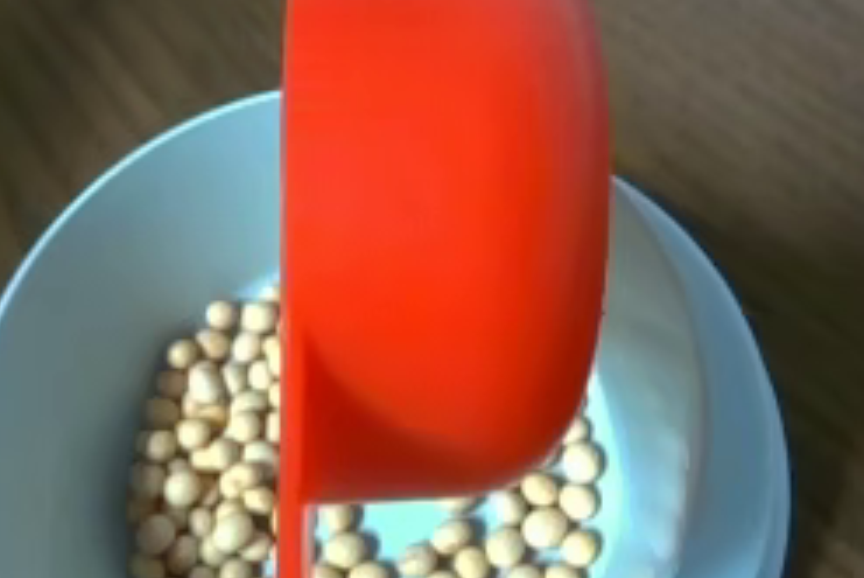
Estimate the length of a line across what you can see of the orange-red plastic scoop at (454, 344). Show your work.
Actual size ≈ 3.0 cm
Opposite edges: (283, 343), (591, 345)
Size in pixels = √((591 - 283)² + (345 - 343)²) = 308 px
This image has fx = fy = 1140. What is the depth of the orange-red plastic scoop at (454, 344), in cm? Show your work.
Distance from the camera = focal length × actual size / size in pixels = 1140 × 3.0 / 308 = 11.1 cm
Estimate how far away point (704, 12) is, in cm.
28.4
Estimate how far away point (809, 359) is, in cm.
24.5
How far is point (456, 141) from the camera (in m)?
0.103
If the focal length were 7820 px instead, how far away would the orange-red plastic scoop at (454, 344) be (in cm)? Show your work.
Distance from the camera = focal length × actual size / size in pixels = 7820 × 3.0 / 308 = 76.2 cm
